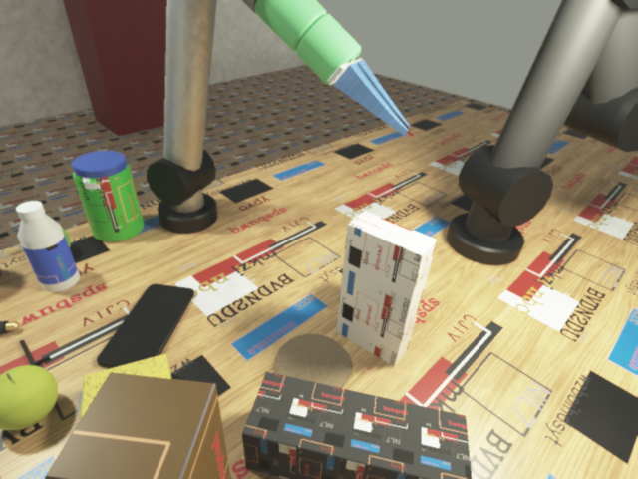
How far off is the coaster at (313, 360) from whoever took this picture?
A) 51.9 centimeters
B) 25.6 centimeters
C) 36.5 centimeters
D) 18.0 centimeters
Answer:
A
hey which is further back, the box at (382, 284) or the jar at (108, 195)
A) the box
B) the jar
Answer:
B
Find the depth of the bottle at (46, 248).
A) 79.6 centimeters
B) 39.7 centimeters
C) 28.0 centimeters
D) 56.2 centimeters
Answer:
D
Determine the distance from the jar at (108, 195) to the bottle at (46, 248).
A) 13.4 centimeters
B) 6.7 centimeters
Answer:
A
Which is nearer in depth, the spot at (404, 478) or the spot at (190, 122)?
A) the spot at (190, 122)
B) the spot at (404, 478)
Answer:
B
